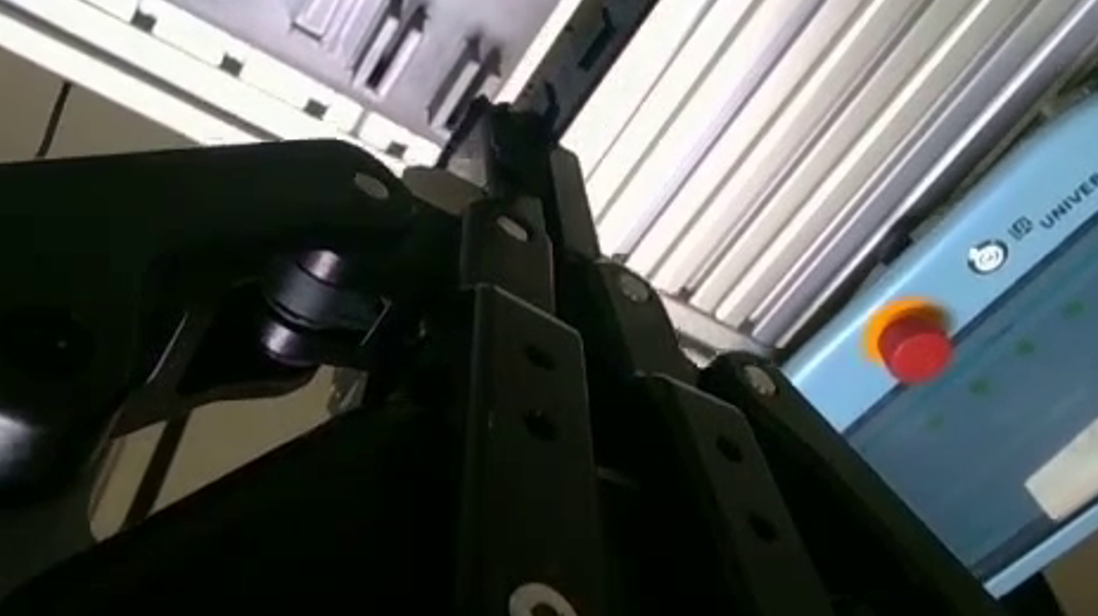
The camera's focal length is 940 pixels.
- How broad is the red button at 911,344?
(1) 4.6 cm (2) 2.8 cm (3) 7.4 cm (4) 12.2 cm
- 2
